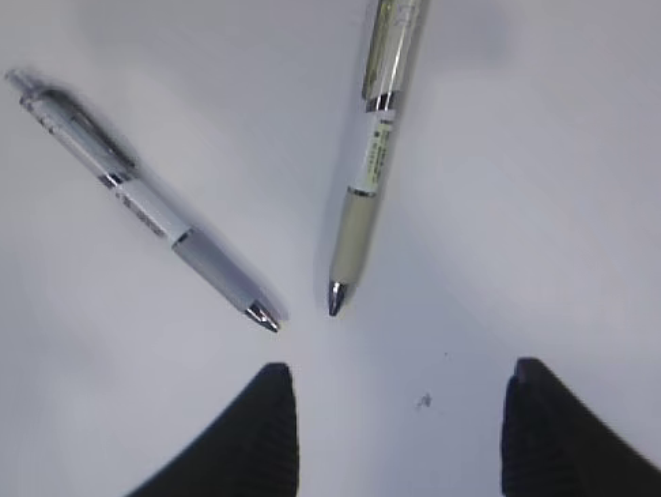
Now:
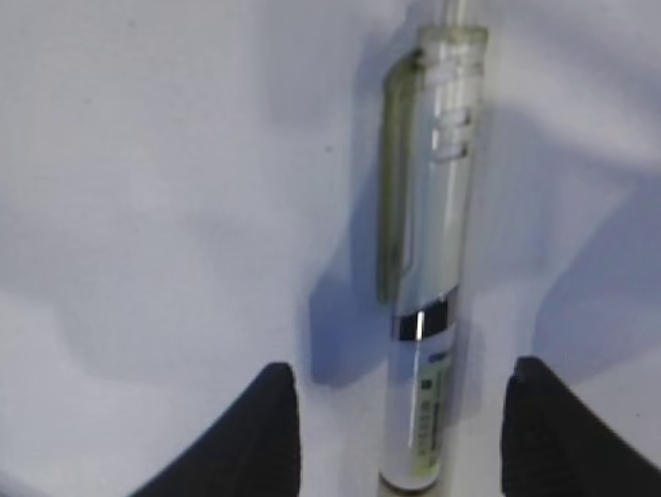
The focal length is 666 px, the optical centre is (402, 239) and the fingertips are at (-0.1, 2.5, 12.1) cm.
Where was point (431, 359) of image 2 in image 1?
[381, 122]
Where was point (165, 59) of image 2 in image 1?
out of view
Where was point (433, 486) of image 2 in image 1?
[374, 194]
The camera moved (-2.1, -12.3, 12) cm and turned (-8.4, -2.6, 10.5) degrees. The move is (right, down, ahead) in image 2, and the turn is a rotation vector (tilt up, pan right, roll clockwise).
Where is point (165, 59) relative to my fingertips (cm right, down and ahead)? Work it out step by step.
Match in image 1: out of view, so can't triangulate
Estimated depth ≈ 11.0 cm
Right of the camera = (x − centre x) × depth / focal length = (165 − 402) × 11.0 / 666 = -3.9 cm
Down from the camera = (y − centre y) × depth / focal length = (59 − 239) × 11.0 / 666 = -3.0 cm
From the fingertips = (right, down, depth) − fingertips = (-3.9, -3.0, 11.0) − (-0.1, 2.5, 12.1) = (-3.8, -5.5, -1.1) cm
Would closing now pinch that exact spot? no
